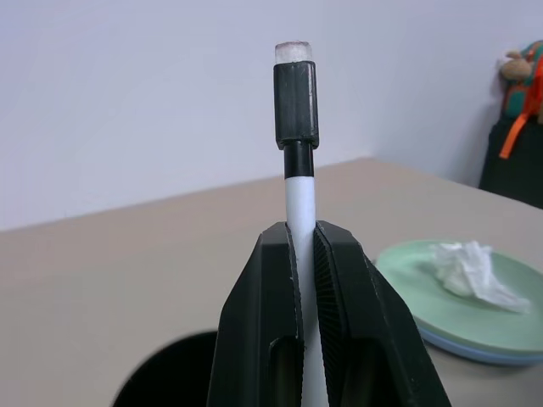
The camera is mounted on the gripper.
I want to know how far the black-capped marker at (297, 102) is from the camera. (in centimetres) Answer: 10.2 centimetres
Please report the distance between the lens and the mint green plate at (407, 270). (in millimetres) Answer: 383 millimetres
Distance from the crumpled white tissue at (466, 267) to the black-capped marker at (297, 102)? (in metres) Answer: 0.304 metres
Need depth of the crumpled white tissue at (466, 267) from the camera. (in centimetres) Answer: 32.6 centimetres
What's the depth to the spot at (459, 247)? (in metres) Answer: 0.335 metres
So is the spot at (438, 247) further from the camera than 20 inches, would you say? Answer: no
